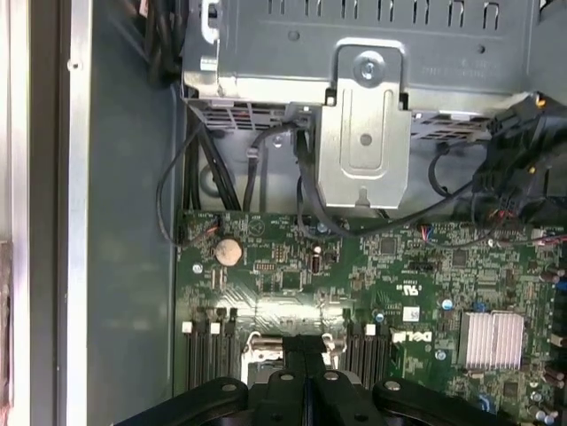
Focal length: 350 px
Q1. Depth-wise, the surface at (431, 109) or the surface at (470, 354): which comes first?
A1. the surface at (431, 109)

Q2. Depth-wise, the surface at (431, 268) or the surface at (337, 174): which comes first?
A2. the surface at (337, 174)

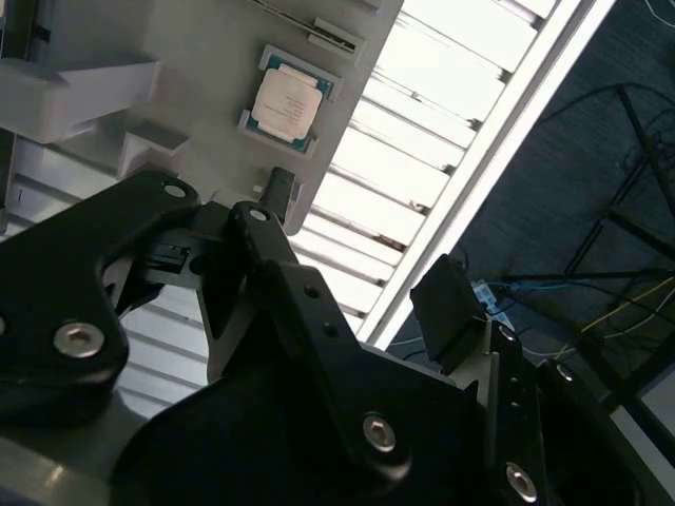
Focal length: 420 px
Q3. Depth-wise, the surface at (466, 33) or the surface at (372, 423): which comes first?
A3. the surface at (372, 423)

Q4. Depth-wise, the surface at (669, 368) or the surface at (418, 417): which comes first?
A4. the surface at (418, 417)

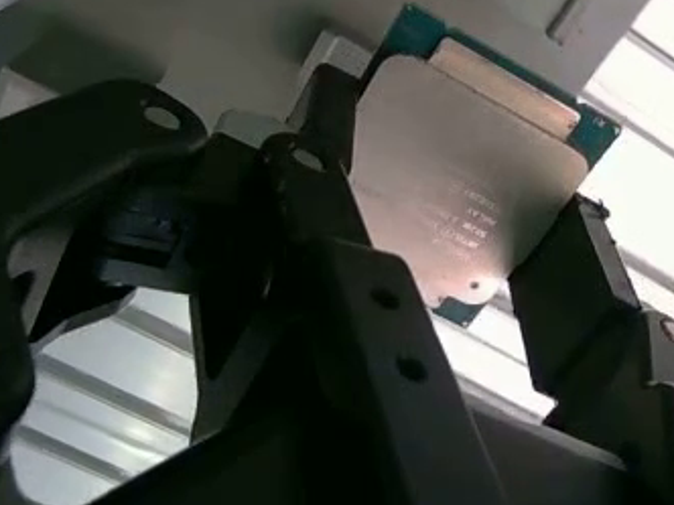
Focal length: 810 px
Q5. Depth-wise, the surface at (271, 181) or the surface at (141, 457): which comes first?
A5. the surface at (271, 181)

Q6. Depth-wise, the surface at (70, 15) or the surface at (110, 104): which comes first?
A6. the surface at (110, 104)

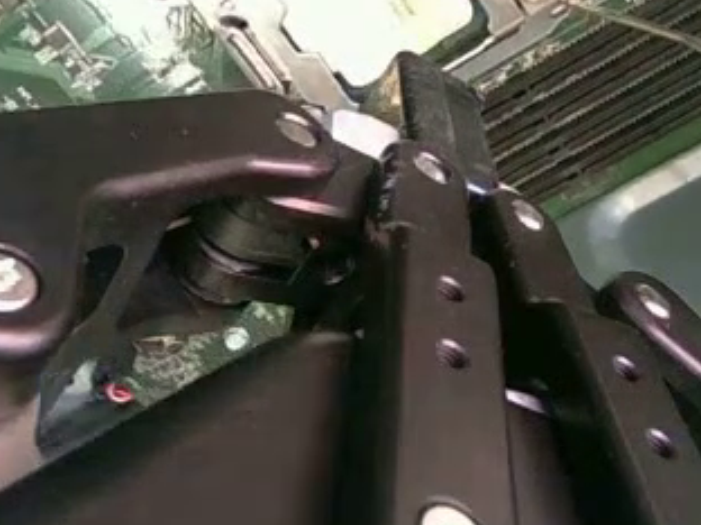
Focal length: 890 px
Q7. Depth-wise, the surface at (430, 218) or the surface at (66, 180): which comes first?
A7. the surface at (66, 180)

Q8. Depth-wise, the surface at (147, 1) or the surface at (340, 420): which comes first?
A8. the surface at (340, 420)

